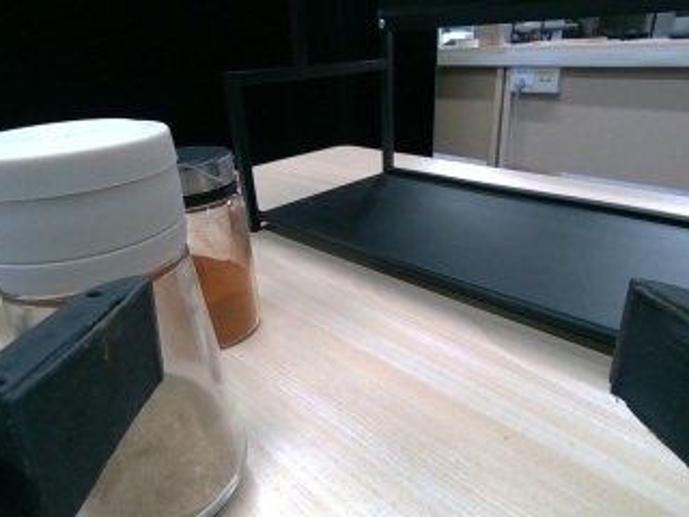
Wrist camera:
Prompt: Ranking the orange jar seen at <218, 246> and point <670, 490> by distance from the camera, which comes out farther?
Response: orange jar seen at <218, 246>

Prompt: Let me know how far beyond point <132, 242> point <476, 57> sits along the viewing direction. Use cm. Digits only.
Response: 156.1

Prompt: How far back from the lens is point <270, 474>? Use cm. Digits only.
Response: 18.3

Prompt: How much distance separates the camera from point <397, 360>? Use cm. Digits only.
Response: 24.6

